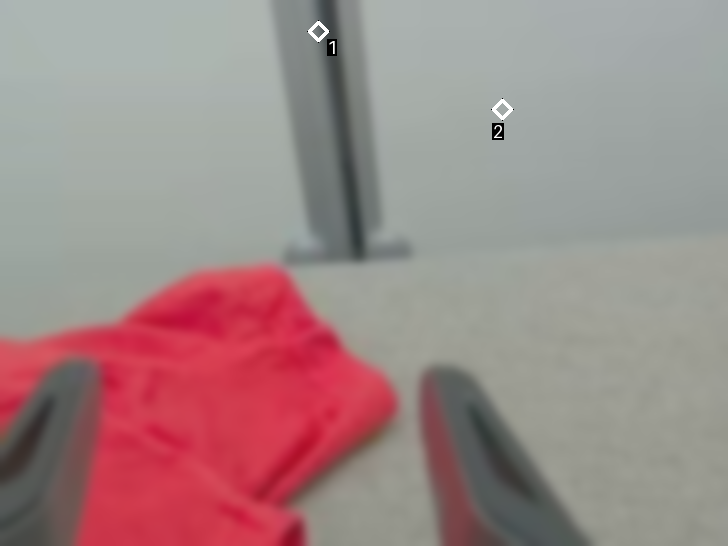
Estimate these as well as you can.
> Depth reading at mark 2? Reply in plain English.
Maybe 25.6 inches.
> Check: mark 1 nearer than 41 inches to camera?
yes
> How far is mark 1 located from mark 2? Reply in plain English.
It comes to 6.0 inches.
